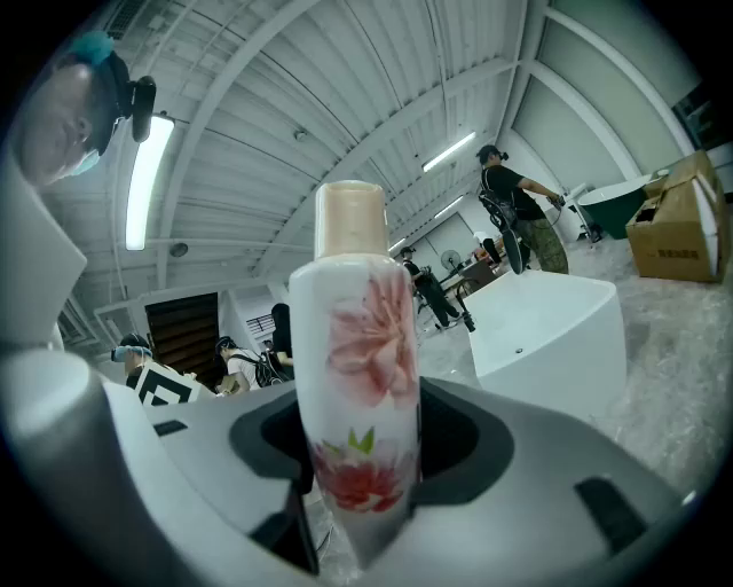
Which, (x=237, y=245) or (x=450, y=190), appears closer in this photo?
(x=237, y=245)

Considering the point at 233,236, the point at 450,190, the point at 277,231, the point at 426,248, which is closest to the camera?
the point at 233,236

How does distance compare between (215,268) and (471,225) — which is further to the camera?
(471,225)

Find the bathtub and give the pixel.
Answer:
(549, 327)

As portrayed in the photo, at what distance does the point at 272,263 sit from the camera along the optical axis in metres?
2.940

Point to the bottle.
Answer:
[354, 367]

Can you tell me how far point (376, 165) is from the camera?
251.1 centimetres

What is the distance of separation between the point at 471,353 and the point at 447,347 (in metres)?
0.572

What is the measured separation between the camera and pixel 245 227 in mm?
2161

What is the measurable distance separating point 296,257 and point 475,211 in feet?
18.924

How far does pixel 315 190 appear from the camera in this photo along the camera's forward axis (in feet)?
7.466

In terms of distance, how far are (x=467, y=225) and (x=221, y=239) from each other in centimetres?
661.2

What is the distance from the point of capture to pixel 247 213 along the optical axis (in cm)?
198.8

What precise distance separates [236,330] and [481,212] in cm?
744.6

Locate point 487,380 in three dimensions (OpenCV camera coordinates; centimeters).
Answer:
(49.8, 37.2, 60.0)

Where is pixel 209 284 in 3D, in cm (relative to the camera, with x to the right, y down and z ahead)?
(-247.9, -10.6, 212.2)

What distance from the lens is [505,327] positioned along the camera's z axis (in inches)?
62.56

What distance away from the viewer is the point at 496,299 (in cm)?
168.8

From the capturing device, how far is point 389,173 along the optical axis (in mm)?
2880
